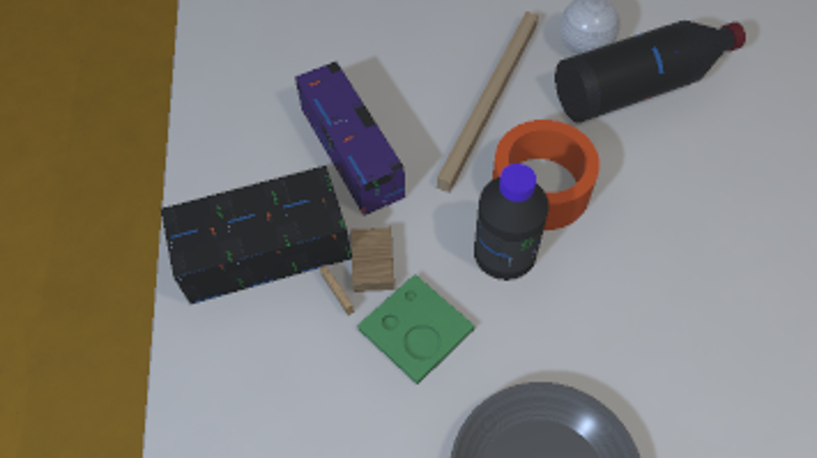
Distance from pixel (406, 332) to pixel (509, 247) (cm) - 12.2 cm
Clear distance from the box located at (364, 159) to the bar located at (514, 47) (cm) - 3.4 cm
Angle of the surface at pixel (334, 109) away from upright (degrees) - 90 deg
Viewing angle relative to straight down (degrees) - 32 deg
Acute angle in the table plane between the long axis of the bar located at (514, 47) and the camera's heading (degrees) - 27 deg
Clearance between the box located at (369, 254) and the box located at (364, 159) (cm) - 2.5 cm
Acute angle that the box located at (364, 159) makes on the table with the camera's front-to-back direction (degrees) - 25 deg
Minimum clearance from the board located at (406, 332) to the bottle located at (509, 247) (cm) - 5.1 cm
